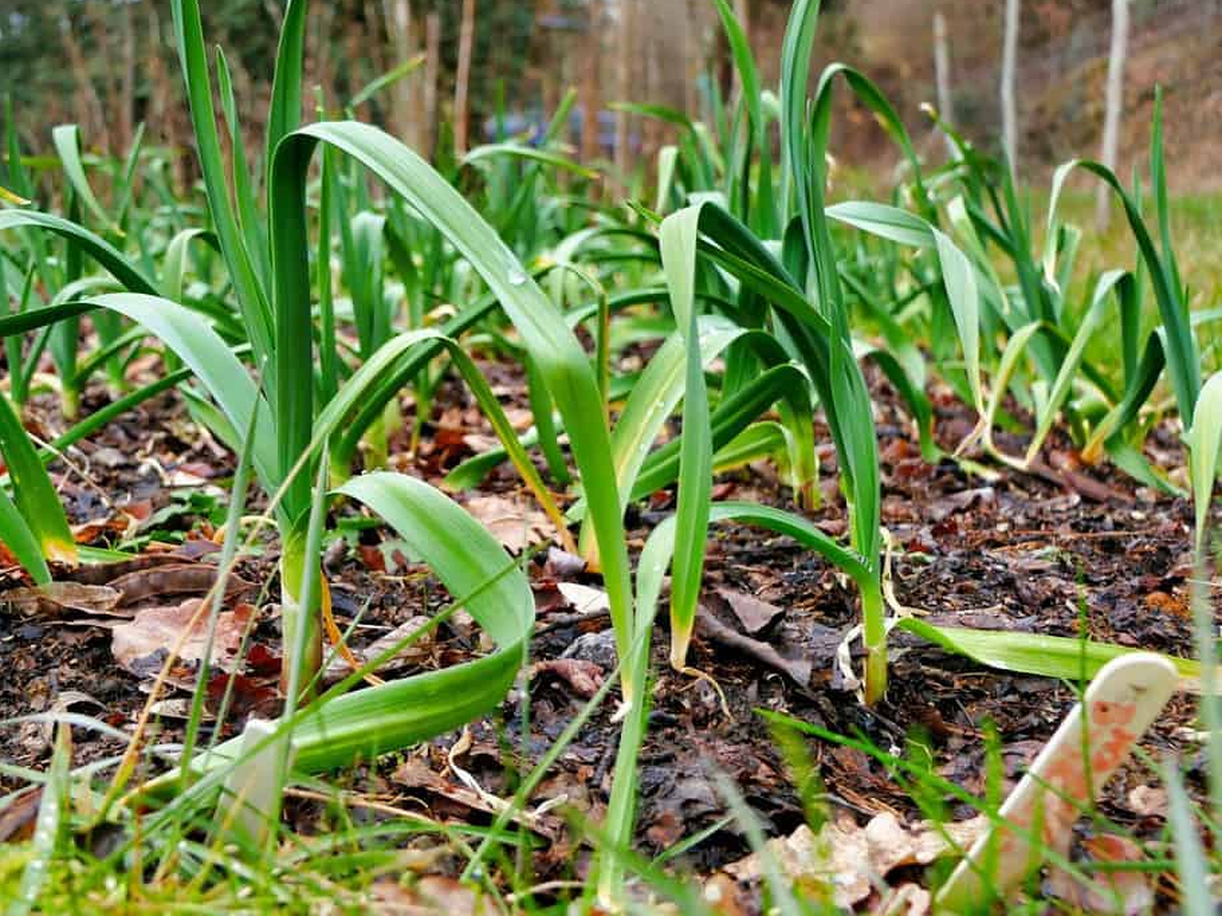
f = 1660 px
- the white plastic plant marker located at [254, 787] vs the brown dried leaf located at [177, 636] farther: The brown dried leaf.
- the white plastic plant marker located at [254, 787] aperture needed: 0.021 m.
